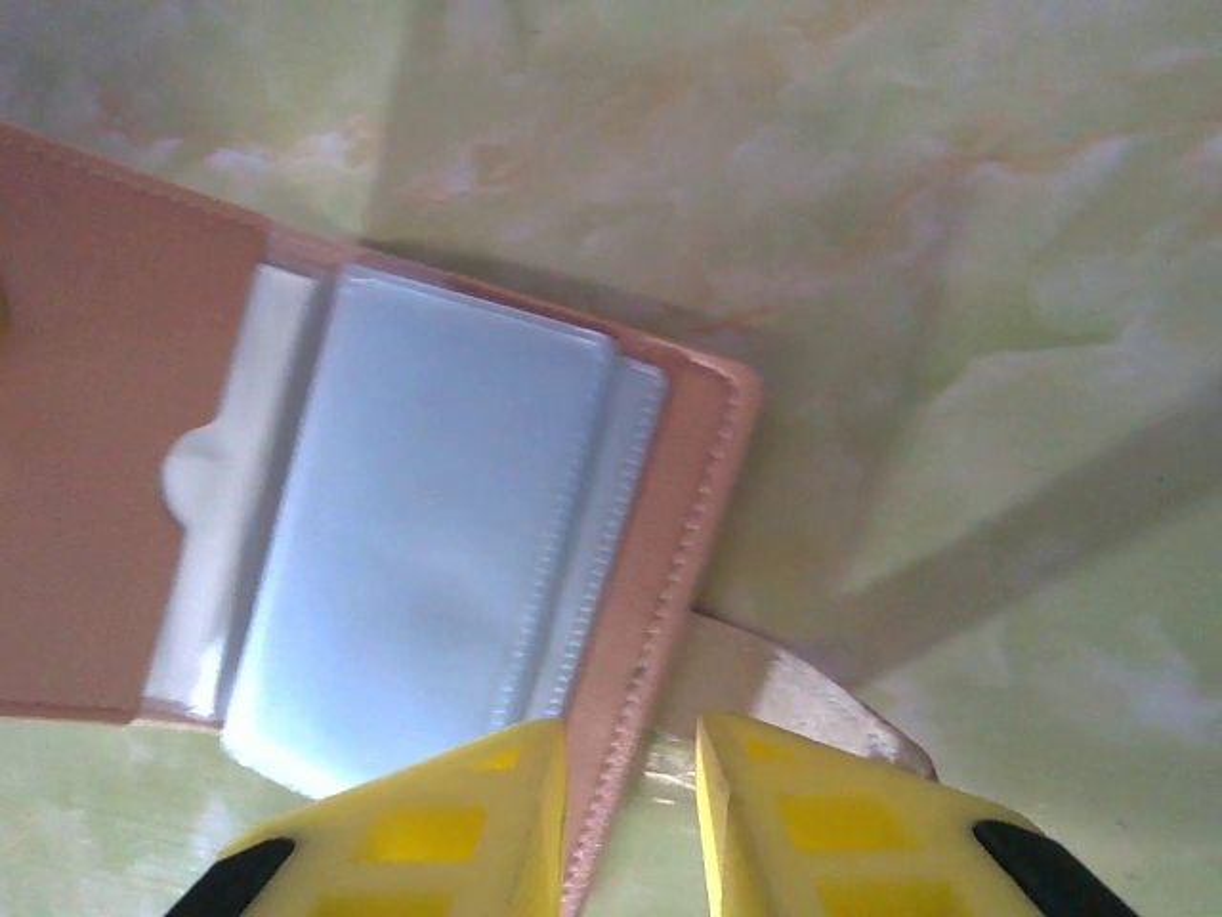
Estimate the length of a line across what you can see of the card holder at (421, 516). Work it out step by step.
Actual span ~ 6.1 cm
Edges: (278, 515), (596, 603)
Span in pixels = sqrt((596 - 278)**2 + (603 - 515)**2) = 330 px
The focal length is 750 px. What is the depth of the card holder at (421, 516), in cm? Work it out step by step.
Distance from the camera = focal length * actual span / span in pixels = 750 * 6.1 / 330 = 13.9 cm
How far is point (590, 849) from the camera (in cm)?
13.3
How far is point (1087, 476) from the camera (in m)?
0.108
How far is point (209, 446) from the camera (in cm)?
13.7
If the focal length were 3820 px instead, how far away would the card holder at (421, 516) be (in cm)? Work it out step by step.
Distance from the camera = focal length * actual span / span in pixels = 3820 * 6.1 / 330 = 70.6 cm
